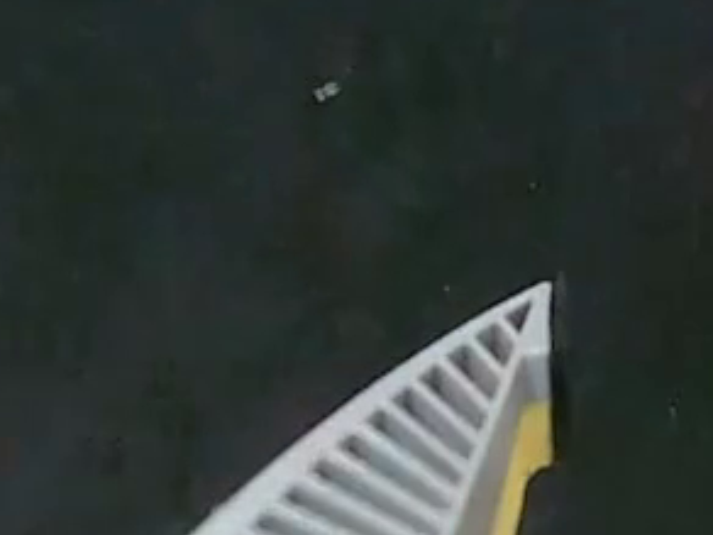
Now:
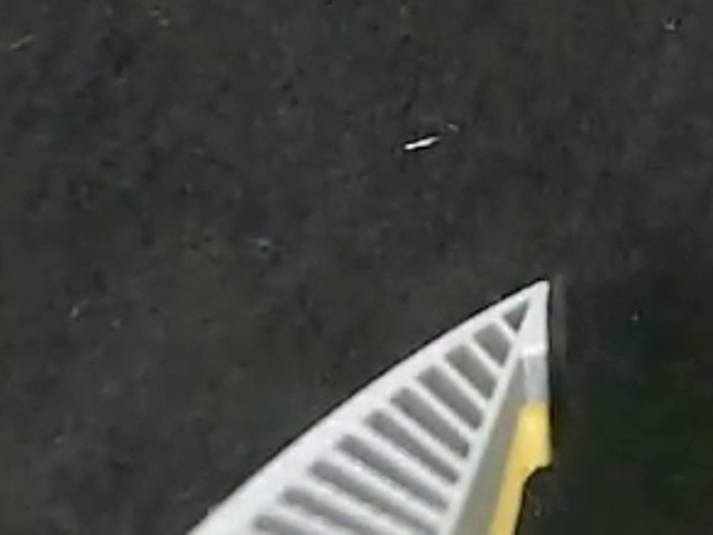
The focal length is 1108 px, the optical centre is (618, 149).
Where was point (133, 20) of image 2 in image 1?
[78, 48]
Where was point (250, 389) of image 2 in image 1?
[243, 308]
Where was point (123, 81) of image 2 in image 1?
[83, 97]
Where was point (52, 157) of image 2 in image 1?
[46, 168]
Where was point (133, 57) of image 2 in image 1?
[85, 77]
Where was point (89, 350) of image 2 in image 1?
[113, 307]
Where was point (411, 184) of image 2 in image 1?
[327, 121]
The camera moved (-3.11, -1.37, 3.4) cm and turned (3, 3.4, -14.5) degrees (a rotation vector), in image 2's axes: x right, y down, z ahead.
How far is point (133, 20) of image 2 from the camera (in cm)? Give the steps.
Same point in image 1: (78, 48)
Lens distortion: small
With the camera's turn undone = (78, 48) rotated by (-3, -3.4, 14.5) degrees = (36, -40)
Parallax in x = 36 - 133 = -97 px
Pixels from centre = 36 - 618 = -582 px
Depth = (focal length * move right - pixels from centre * move ahead) / parallax = (1108 * (-3.11) - (-582) * 3.4) / (-97) = (-3445.88 - (-1978.8)) / (-97) = -1467.08 / (-97) = 15.1 cm
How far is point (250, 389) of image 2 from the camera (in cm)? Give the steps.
Same point in image 1: (243, 308)
Lens distortion: small
With the camera's turn undone = (243, 308) rotated by (-3, -3.4, 14.5) degrees = (130, 261)
Parallax in y = 261 - 389 = -128 px
Pixels from centre = 261 - 149 = 112 px
Depth = (focal length * move down - pixels from centre * move ahead) / parallax = (1108 * (-1.37) - 112 * 3.4) / (-128) = (-1517.96 - 380.8) / (-128) = -1898.76 / (-128) = 14.8 cm
